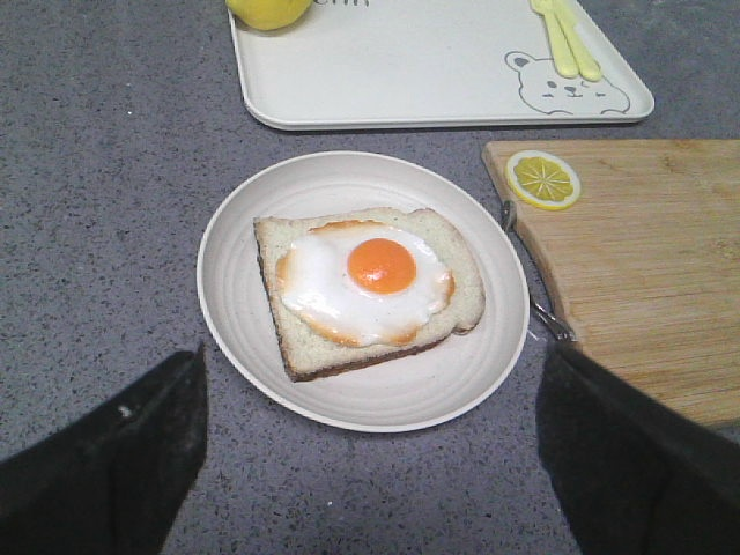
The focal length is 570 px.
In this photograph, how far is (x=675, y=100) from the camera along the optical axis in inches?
22.09

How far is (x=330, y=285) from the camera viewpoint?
1.065ft

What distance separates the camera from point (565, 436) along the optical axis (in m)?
0.095

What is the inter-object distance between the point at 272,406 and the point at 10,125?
0.267 meters

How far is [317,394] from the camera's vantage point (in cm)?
30.5

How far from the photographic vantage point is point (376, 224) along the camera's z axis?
0.360 metres

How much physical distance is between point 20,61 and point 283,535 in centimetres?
38.6

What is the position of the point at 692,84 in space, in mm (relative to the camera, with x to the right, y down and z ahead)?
(327, -170, 583)

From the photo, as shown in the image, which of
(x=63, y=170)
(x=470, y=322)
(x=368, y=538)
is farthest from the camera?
(x=63, y=170)

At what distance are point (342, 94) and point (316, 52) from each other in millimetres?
57

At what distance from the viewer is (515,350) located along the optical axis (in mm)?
325

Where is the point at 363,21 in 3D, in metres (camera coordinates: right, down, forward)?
(-0.007, -0.219, 0.541)

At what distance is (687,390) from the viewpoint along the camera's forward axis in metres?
0.343

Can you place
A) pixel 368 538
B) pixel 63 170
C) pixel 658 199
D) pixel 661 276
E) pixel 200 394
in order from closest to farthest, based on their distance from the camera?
pixel 200 394 < pixel 368 538 < pixel 63 170 < pixel 661 276 < pixel 658 199

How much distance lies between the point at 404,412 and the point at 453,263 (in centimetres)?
10.2

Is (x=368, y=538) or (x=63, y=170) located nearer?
(x=368, y=538)

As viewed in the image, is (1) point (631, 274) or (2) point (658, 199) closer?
(1) point (631, 274)

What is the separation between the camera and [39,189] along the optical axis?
0.359m

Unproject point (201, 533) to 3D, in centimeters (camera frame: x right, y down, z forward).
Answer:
(-7.7, 12.9, 26.1)

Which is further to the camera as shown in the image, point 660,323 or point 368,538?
point 660,323

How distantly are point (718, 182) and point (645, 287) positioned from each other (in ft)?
0.500

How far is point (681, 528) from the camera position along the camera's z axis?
7.1cm

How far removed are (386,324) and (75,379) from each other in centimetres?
16.4
